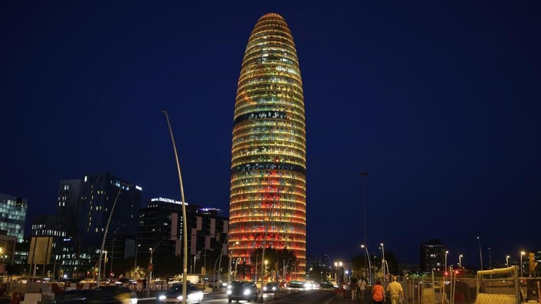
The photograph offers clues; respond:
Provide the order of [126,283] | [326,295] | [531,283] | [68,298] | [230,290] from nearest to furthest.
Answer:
[68,298], [531,283], [230,290], [326,295], [126,283]

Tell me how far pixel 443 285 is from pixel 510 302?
1005 centimetres

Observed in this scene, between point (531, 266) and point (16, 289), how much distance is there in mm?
38319

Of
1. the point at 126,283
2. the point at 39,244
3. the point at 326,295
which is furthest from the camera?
the point at 126,283

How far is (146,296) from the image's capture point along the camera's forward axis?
51.1 metres

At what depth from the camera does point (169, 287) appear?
72.7 m

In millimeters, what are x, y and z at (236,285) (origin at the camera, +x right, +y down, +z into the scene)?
(-2660, 10337, 41413)

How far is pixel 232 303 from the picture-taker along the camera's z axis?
130 feet

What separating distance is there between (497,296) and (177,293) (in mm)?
21953

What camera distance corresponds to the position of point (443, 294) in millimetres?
26121

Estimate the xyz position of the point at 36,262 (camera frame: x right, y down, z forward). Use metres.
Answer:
(-13.28, 6.26, 30.47)

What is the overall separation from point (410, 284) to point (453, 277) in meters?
20.8

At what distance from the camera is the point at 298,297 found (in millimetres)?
51848

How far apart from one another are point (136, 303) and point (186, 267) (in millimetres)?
11670

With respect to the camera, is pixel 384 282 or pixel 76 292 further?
pixel 384 282

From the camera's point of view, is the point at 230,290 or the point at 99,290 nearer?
the point at 99,290

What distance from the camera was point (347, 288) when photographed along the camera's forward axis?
62.8 meters

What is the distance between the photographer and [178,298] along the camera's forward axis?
33.5m

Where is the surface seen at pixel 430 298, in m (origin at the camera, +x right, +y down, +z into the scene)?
(8.28, 7.61, 27.79)

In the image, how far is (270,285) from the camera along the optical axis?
228ft

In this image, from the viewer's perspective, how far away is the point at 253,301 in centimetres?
4204

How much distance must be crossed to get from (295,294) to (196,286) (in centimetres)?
2688

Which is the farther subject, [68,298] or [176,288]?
[176,288]
